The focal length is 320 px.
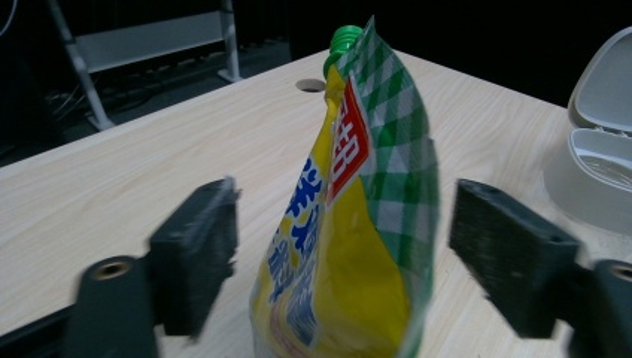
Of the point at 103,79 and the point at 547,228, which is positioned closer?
the point at 547,228

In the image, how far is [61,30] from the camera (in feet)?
4.30

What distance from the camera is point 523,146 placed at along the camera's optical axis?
1.378 ft

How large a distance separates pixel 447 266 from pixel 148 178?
0.30 meters

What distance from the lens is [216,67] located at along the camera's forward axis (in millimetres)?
2139

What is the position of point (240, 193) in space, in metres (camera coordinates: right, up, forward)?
(-0.076, -0.014, 0.326)

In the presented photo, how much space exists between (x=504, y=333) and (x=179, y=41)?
73.27 inches

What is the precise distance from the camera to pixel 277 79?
520mm

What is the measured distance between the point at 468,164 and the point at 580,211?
0.531 ft

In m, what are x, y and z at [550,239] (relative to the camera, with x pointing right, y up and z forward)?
(0.046, -0.012, 0.064)

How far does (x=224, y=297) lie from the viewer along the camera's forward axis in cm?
24.3

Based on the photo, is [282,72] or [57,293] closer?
[57,293]

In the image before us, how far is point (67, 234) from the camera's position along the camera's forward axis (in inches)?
10.85

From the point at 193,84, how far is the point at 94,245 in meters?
1.88

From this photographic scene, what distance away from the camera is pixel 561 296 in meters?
0.07

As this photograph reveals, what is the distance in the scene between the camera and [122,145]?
0.37m

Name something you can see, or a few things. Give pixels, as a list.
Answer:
- pouch (351, 224)

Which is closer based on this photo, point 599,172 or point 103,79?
point 599,172
